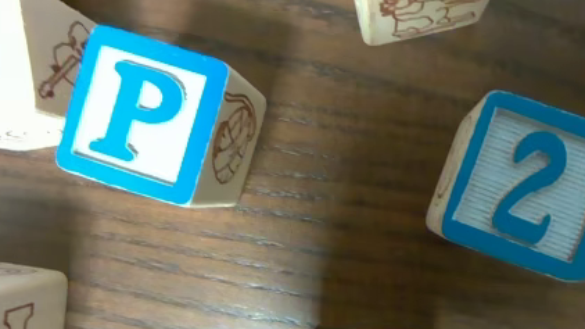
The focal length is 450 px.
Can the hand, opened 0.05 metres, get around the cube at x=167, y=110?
yes
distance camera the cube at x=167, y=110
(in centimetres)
8.8
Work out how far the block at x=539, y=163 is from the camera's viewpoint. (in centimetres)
8.4
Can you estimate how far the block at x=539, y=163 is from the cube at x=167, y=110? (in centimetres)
7.2
